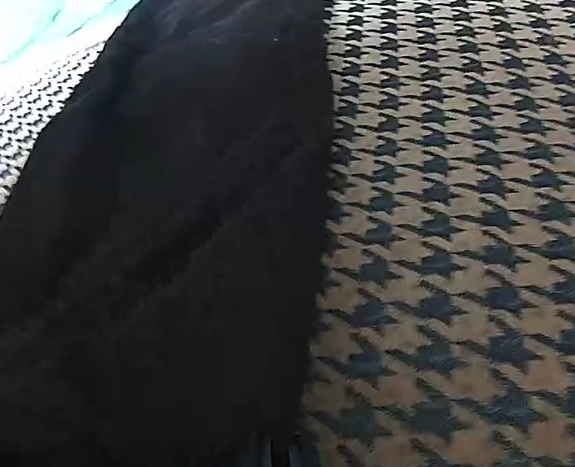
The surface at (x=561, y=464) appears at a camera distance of 0.156 metres.
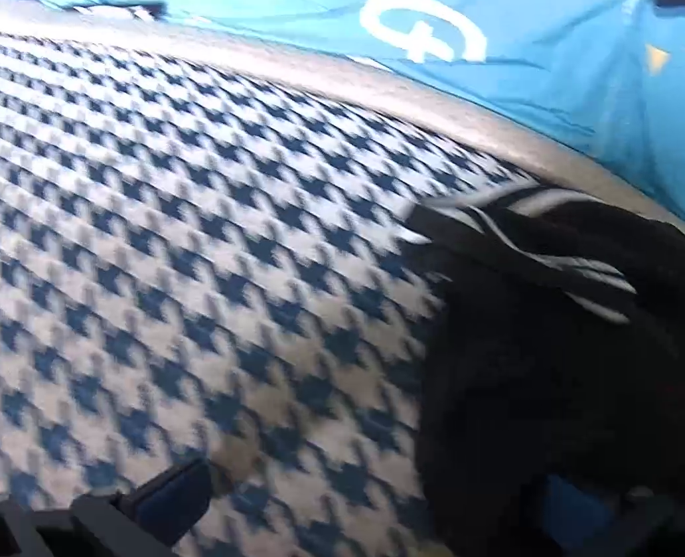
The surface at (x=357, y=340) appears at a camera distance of 0.187 metres.
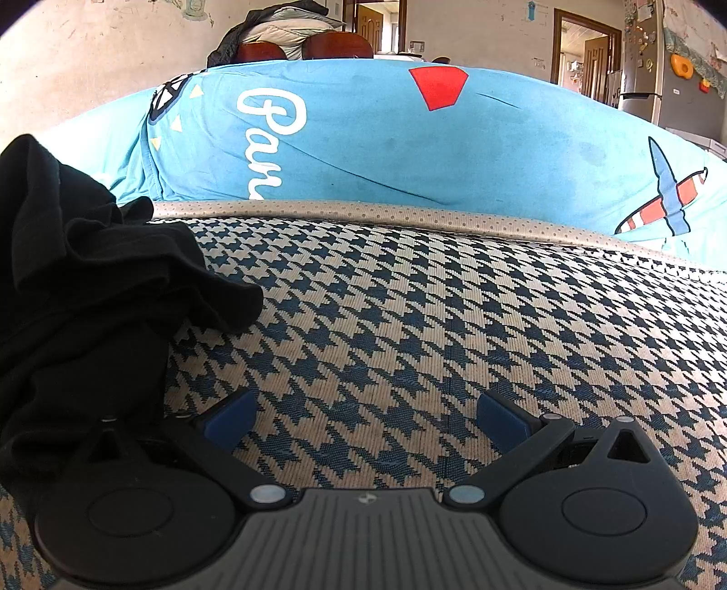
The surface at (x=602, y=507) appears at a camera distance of 0.044 metres.
